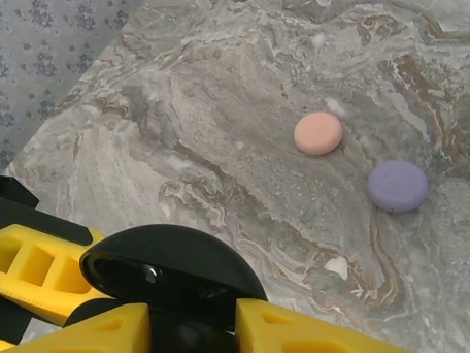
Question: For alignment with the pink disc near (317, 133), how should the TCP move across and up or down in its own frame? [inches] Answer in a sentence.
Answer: The sideways and vertical offset from the gripper's axis to the pink disc near (317, 133) is 5.3 inches to the right and 2.9 inches down.

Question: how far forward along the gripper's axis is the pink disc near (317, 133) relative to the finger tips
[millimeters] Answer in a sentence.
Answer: Along where the gripper points, the separation between its tips and the pink disc near (317, 133) is 322 millimeters.

